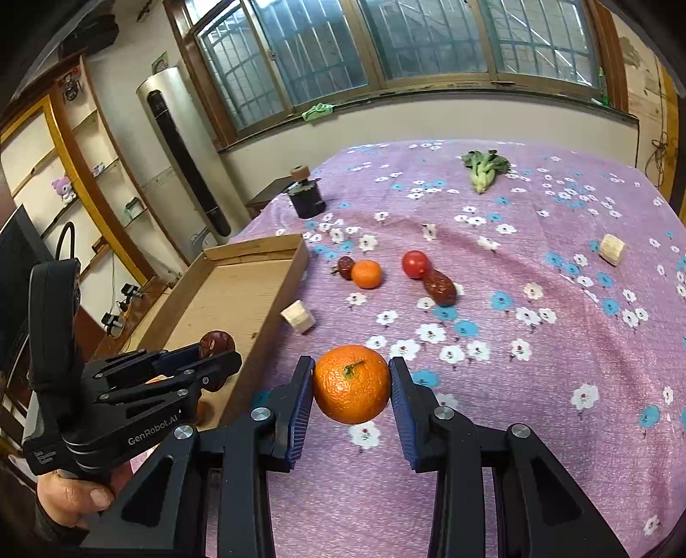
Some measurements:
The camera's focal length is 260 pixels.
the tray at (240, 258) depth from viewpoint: 40.1 centimeters.
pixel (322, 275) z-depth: 33.5 centimeters.
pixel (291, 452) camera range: 6.5 centimeters.
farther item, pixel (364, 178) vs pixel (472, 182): Pixel (364, 178).
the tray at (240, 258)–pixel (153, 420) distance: 34.3 centimeters.
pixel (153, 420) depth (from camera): 9.1 centimeters.
